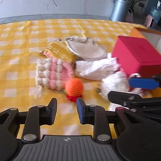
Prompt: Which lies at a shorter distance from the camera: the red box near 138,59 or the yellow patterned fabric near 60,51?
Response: The red box.

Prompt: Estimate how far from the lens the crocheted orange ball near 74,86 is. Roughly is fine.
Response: 27cm.

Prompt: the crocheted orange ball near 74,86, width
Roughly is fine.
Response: 4cm.

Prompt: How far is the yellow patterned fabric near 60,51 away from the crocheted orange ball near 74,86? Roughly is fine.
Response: 13cm.

